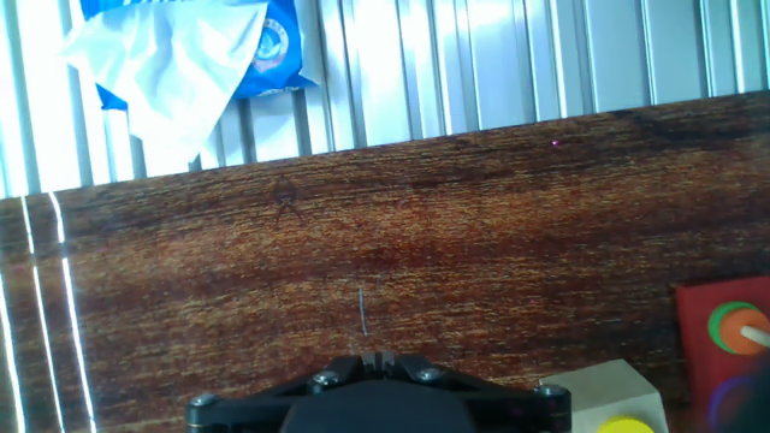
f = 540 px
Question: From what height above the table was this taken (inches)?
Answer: 15.1 in

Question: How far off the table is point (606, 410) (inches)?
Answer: 2.4 in

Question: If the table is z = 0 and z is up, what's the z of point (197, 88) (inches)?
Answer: 1.6 in

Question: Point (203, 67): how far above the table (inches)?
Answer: 1.6 in

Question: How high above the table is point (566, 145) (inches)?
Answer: 0.0 in

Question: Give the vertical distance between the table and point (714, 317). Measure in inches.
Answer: 0.6 in

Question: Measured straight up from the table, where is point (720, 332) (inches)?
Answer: 0.8 in

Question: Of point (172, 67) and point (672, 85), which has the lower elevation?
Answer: point (672, 85)

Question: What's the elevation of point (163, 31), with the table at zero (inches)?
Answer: 1.6 in

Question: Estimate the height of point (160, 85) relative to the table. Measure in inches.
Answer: 1.5 in

